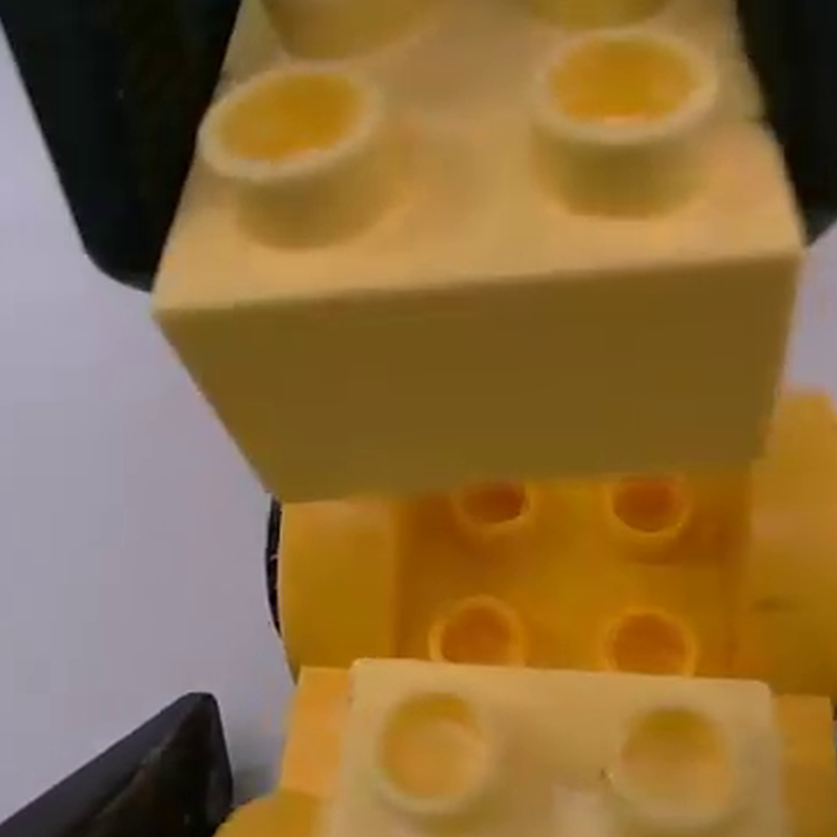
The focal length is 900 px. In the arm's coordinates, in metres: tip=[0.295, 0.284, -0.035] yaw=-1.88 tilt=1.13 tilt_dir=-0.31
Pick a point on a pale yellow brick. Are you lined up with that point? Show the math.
Pale yellow brick: pixel (551, 778)
Where the gripper would land if it went straight down: (536, 741)
Gap right in the picture ≈ 0.001 m
Gap up in the picture ≈ -0.014 m
Picture right, in the arm's axes = (cos(yaw), sin(yaw)) = (cos(-1.88), sin(-1.88)) = (-0.304, -0.953)
Picture up, in the arm's axes = (-sin(yaw), cos(yaw)) = (0.953, -0.304)
Move = gap right × picture right + gap up × picture up = 0.001 × (-0.304, -0.953) + (-0.014) × (0.953, -0.304) = (-0.014, 0.003) m
Target = tip + move = (0.295, 0.284) + (-0.014, 0.003) = (0.281, 0.287) m
Distance to move = √((-0.014)² + 0.003²) = 0.014 m
Lined up (within 0.02 m)? 0.014 < 0.02, so yes
